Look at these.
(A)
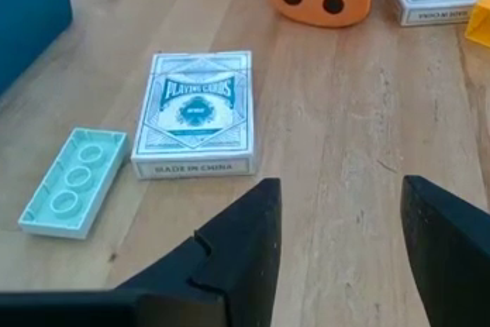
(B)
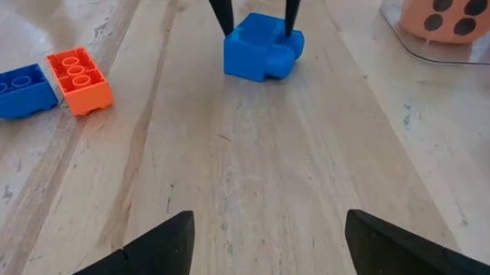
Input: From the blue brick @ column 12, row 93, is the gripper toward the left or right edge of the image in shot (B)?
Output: right
